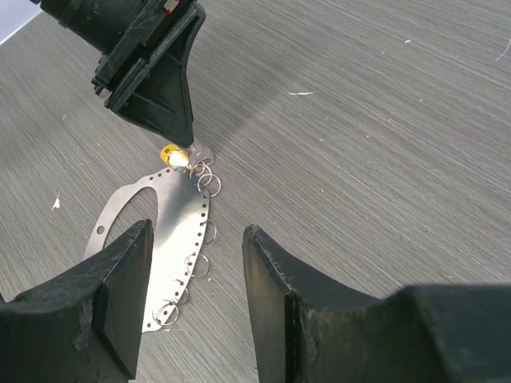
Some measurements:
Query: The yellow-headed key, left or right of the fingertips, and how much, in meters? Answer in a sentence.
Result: To be in line with the yellow-headed key, the fingertips should slide 0.027 m left.
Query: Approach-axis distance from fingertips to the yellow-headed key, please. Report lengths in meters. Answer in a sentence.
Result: The fingertips would draw level with the yellow-headed key after a forward move of 0.189 m.
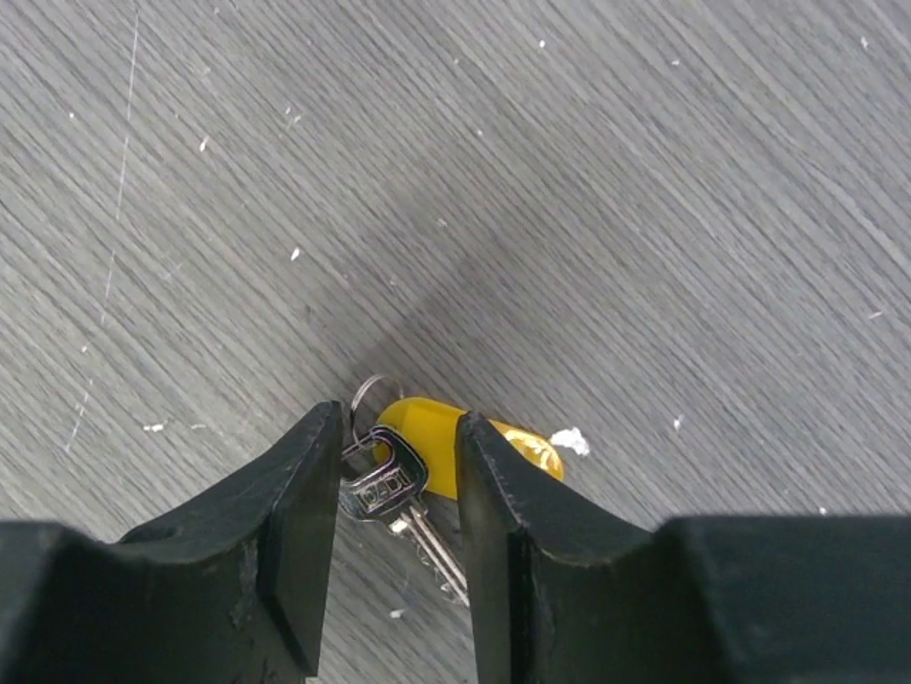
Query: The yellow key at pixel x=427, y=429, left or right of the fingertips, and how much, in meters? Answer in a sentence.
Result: To be in line with the yellow key at pixel x=427, y=429, the fingertips should slide 0.008 m right.
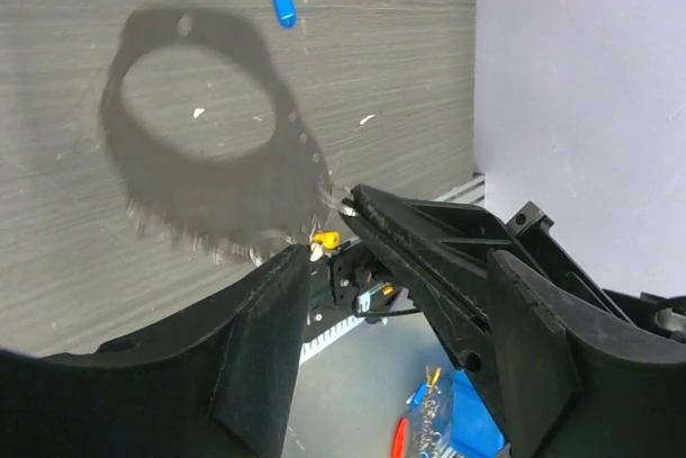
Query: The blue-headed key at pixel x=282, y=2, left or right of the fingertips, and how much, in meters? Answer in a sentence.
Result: To be in line with the blue-headed key at pixel x=282, y=2, the fingertips should slide 0.120 m left.
